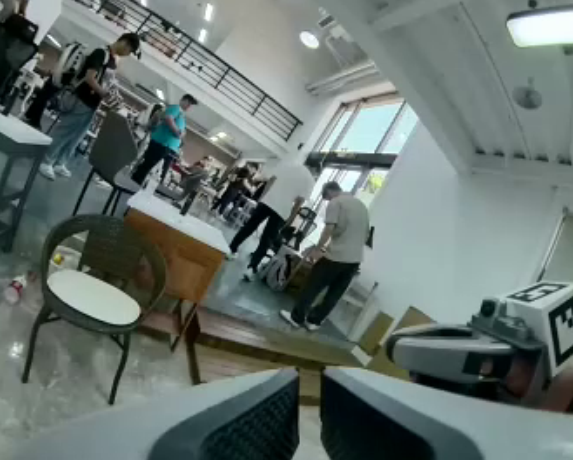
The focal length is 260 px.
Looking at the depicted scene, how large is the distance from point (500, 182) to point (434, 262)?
1.19m

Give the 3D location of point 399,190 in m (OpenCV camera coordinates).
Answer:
(1.589, -0.569, 3.496)

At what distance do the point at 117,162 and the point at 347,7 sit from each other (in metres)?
1.96

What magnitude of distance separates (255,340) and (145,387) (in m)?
0.90

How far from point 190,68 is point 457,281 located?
284.49 inches

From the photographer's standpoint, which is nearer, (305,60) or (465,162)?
(465,162)

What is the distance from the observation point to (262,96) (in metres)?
6.69

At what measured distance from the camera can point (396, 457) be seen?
0.187 ft

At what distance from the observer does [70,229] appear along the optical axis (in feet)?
3.39

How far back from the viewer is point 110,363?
3.922 feet

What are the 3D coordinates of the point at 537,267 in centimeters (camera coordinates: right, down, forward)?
(224.5, 32.0, 175.5)

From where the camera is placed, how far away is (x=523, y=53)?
1.23m

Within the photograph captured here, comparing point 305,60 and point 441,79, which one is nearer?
point 441,79

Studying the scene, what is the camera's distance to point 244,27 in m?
5.93

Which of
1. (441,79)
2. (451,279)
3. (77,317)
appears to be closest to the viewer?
(77,317)

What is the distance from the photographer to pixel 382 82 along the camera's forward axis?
484.3 cm

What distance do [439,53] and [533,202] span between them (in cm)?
172.1

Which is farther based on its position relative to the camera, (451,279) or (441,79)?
(451,279)

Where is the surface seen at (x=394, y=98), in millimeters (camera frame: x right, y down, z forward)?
(2180, -2760, 4878)

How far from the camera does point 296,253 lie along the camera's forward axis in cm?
358.1

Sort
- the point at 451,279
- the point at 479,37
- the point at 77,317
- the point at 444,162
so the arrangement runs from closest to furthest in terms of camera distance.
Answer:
1. the point at 77,317
2. the point at 479,37
3. the point at 451,279
4. the point at 444,162

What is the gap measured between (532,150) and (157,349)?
3684 millimetres

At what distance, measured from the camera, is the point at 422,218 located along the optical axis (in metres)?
3.00
